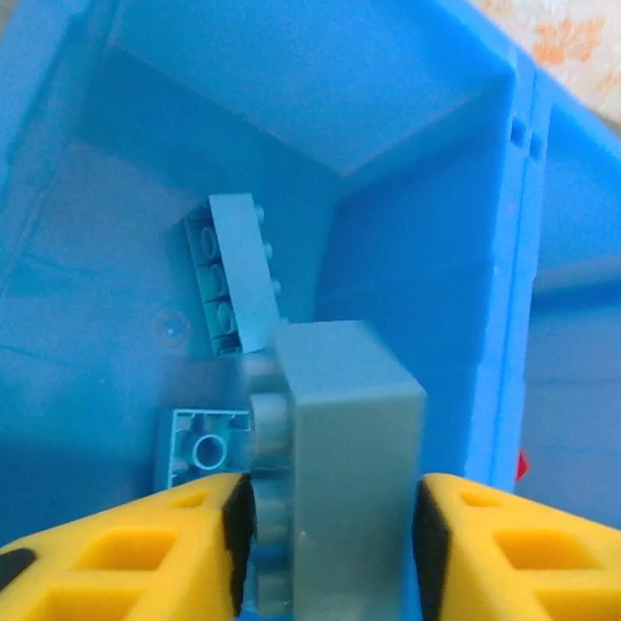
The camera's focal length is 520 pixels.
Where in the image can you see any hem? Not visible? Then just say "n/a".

n/a

